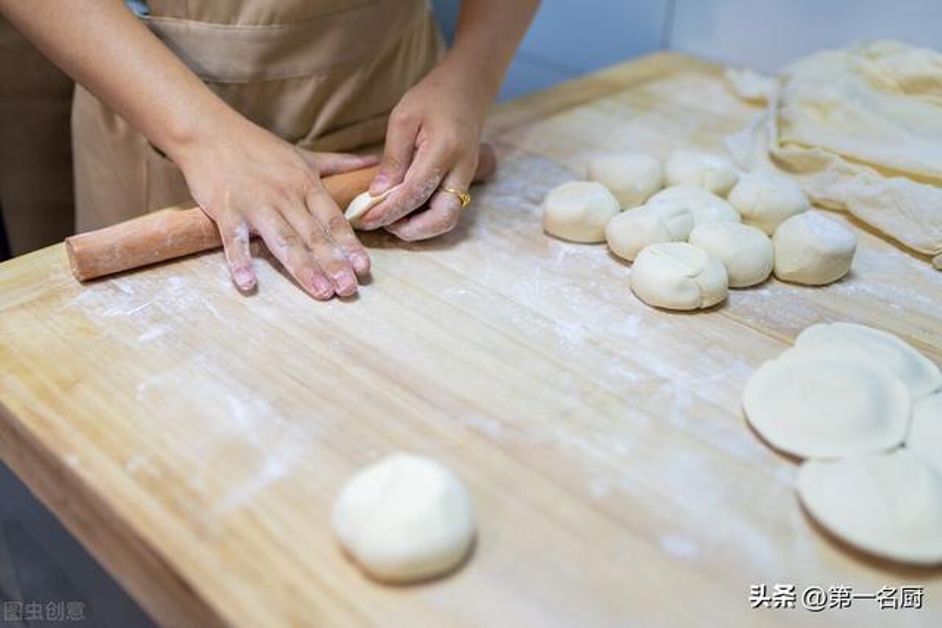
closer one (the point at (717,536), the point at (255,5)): The point at (717,536).
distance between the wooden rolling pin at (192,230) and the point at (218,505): 276mm.
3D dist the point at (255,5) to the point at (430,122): 170mm.
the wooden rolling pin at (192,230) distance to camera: 1012mm.
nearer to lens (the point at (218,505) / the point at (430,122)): The point at (218,505).
